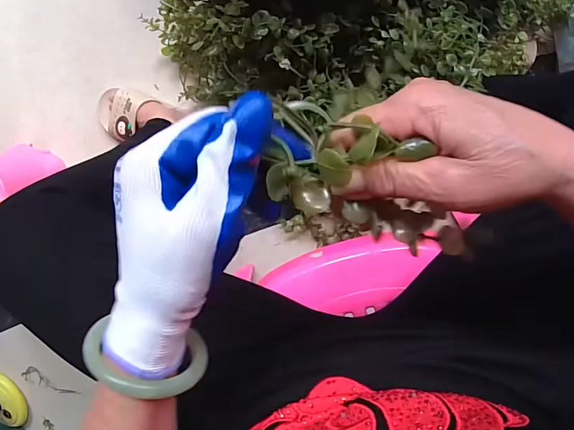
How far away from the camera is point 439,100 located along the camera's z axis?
17.8 centimetres

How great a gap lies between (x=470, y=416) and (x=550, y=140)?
0.151 metres

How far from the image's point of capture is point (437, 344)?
35.0 centimetres

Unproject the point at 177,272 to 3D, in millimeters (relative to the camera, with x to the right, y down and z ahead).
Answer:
(-49, 25, 185)

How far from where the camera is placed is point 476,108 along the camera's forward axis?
0.175 meters

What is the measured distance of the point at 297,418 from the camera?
0.251 metres

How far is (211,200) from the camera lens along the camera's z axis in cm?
17.8

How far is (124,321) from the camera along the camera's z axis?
0.668ft

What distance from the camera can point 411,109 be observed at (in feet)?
0.597

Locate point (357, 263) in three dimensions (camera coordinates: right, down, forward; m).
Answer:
(0.076, 0.052, 0.455)

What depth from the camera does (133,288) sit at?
0.195m

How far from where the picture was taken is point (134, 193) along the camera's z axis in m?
0.187

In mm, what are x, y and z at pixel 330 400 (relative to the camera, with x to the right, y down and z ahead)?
(30, 121, 260)
